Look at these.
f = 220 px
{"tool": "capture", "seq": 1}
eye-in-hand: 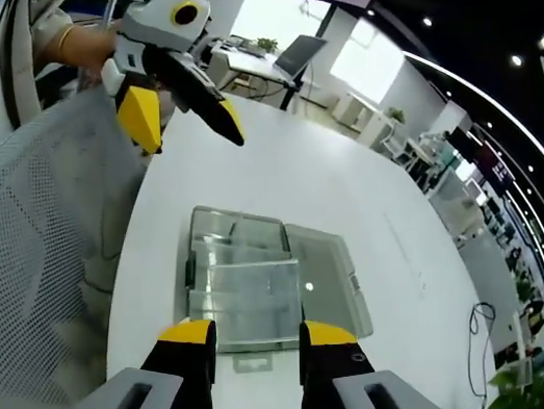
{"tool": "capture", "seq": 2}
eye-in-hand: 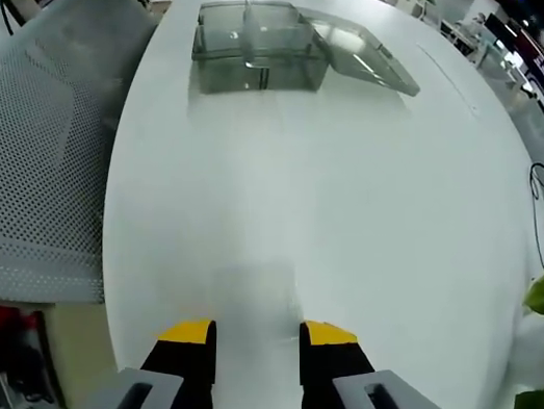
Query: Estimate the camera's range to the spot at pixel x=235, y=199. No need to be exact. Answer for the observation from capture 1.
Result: Approximately 0.35 m.
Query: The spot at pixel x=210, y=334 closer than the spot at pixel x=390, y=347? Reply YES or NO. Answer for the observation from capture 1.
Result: YES.
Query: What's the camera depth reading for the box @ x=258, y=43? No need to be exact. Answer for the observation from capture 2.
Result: Approximately 0.17 m.
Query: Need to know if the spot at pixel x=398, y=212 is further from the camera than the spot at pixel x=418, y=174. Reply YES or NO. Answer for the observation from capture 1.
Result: NO.
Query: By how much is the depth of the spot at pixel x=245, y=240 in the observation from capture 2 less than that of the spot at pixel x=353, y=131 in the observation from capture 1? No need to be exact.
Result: 4.27 m.
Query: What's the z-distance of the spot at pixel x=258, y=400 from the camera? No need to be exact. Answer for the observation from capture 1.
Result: Approximately 0.16 m.
